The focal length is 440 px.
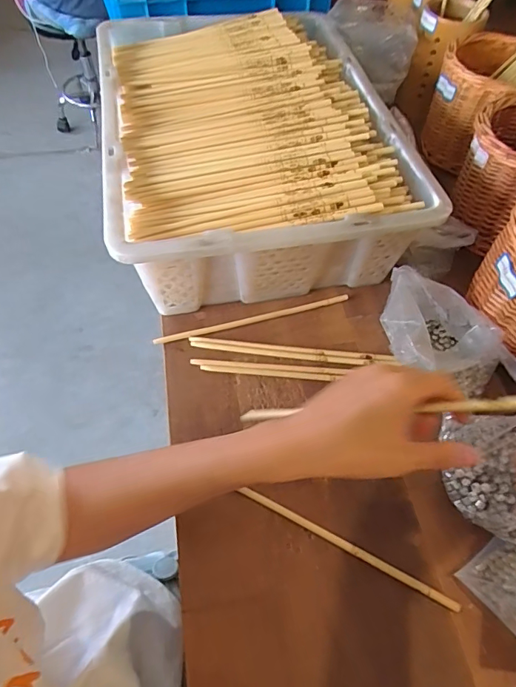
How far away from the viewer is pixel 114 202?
445 millimetres

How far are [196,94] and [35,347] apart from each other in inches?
43.94

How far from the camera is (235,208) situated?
46.0cm

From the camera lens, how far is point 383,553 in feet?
1.344

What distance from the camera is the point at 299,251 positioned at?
1.535ft

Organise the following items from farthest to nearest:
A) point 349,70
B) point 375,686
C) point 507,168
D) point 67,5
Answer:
1. point 67,5
2. point 349,70
3. point 507,168
4. point 375,686

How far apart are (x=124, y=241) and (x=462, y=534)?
1.389 feet

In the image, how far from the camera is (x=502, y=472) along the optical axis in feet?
1.286

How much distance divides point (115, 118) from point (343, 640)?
0.610 m

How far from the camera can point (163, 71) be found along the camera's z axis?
1.939ft

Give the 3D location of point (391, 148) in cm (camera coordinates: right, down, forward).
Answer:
(15.6, -22.9, 50.7)

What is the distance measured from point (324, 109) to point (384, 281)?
0.740ft

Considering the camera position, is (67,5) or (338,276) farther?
(67,5)

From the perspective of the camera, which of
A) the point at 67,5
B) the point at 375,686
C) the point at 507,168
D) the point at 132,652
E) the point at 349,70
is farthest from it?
the point at 67,5

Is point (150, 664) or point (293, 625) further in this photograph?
point (150, 664)

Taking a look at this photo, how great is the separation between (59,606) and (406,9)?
39.06 inches

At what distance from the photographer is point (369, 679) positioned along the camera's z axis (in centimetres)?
36.6

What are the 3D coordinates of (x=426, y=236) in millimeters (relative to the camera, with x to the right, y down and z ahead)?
(216, -139, 561)

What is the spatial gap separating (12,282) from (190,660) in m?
1.579

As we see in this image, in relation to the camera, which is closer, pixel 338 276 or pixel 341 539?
pixel 341 539

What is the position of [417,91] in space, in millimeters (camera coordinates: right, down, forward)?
(276, -438, 748)

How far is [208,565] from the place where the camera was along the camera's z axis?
1.319 feet

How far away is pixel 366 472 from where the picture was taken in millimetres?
309
